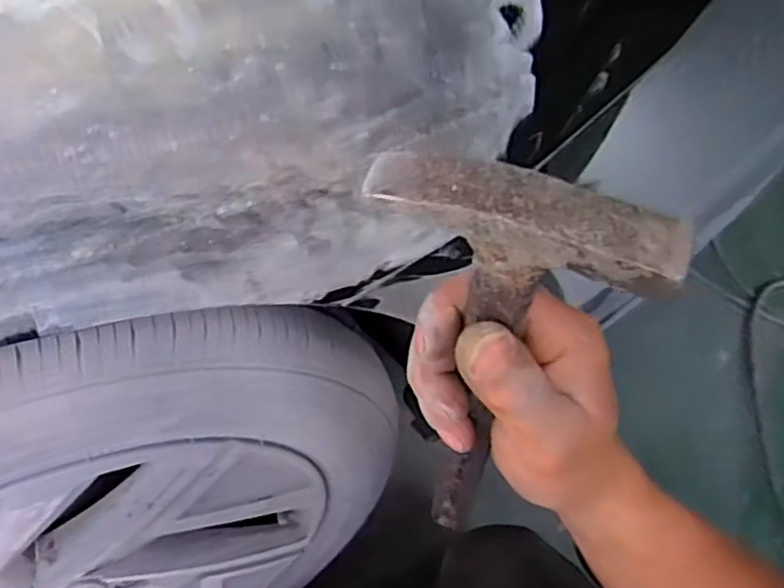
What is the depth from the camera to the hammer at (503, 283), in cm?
32.9
